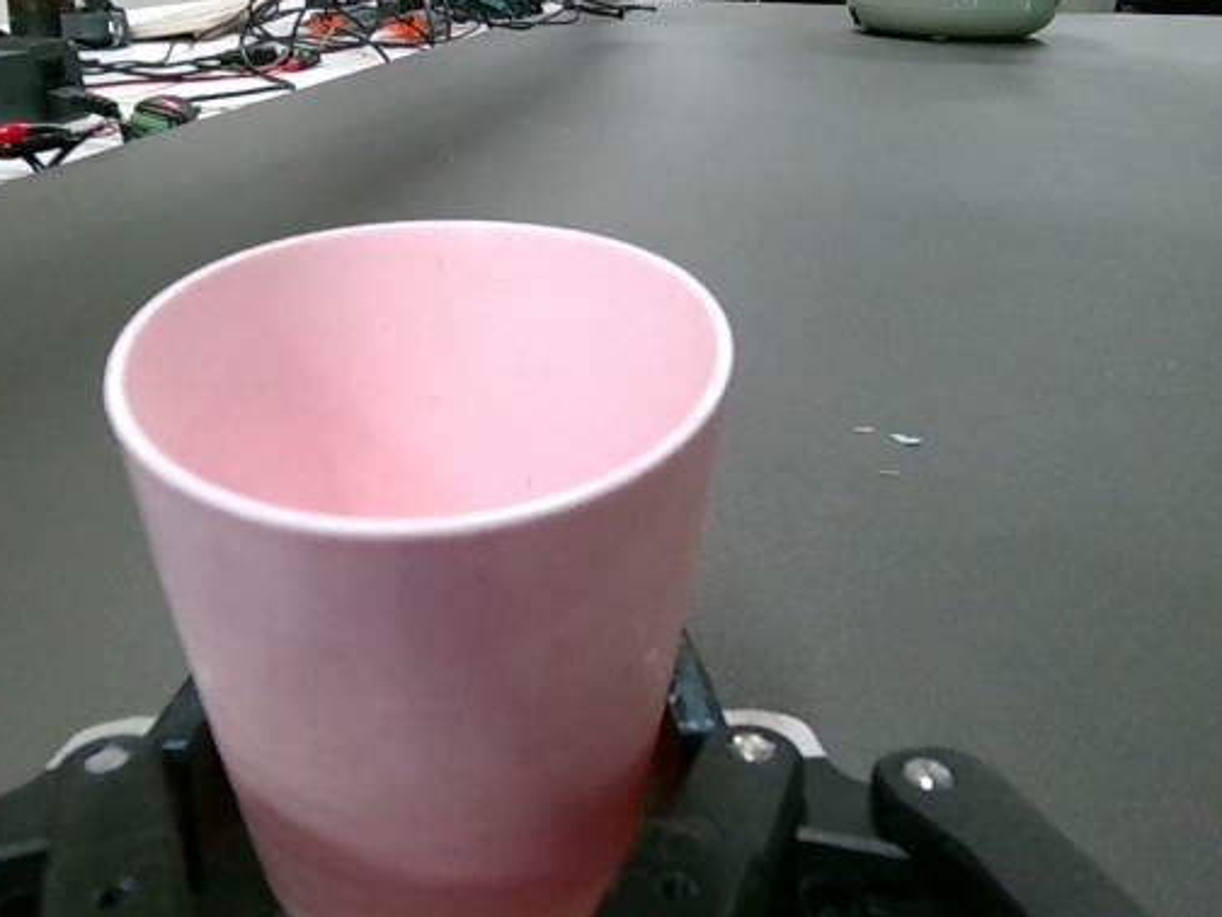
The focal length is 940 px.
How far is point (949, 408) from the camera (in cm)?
26.3
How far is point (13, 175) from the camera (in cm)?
51.4
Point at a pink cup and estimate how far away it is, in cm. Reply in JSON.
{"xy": [418, 445], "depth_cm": 14.9}
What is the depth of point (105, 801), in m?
0.10
